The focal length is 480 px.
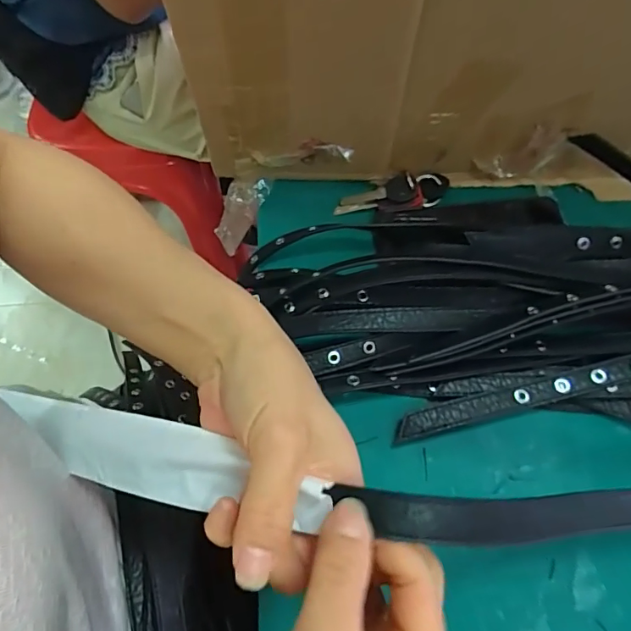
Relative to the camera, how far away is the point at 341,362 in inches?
14.44

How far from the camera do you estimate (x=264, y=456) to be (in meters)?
0.190

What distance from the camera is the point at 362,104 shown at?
1.258ft

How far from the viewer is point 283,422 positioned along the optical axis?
196 mm

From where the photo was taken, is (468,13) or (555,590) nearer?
(555,590)

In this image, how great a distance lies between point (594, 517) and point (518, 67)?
29.3 cm

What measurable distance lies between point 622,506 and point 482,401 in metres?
0.117

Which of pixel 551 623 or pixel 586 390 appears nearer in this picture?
pixel 551 623

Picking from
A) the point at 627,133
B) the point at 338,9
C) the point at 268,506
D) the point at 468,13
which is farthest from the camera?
the point at 627,133

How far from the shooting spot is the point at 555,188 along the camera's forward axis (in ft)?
1.516

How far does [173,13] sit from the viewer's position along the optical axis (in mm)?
311

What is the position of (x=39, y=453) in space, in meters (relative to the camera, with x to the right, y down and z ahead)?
(-0.164, 0.082, 0.278)

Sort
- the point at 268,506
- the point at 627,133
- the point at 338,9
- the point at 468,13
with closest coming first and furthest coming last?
the point at 268,506 < the point at 338,9 < the point at 468,13 < the point at 627,133

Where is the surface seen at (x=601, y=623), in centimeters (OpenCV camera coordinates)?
(18.0, 19.4, 30.9)

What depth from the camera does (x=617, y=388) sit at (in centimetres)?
36.2

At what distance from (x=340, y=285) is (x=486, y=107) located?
0.181 metres

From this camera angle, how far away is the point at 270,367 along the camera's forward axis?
21.6 cm

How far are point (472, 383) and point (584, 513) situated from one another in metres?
0.141

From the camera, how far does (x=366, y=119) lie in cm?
39.7

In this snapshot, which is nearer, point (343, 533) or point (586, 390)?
point (343, 533)

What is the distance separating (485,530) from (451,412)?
0.153 metres

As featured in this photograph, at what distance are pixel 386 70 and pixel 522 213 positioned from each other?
20.8cm

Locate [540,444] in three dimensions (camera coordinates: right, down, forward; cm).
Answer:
(16.7, 9.6, 36.3)
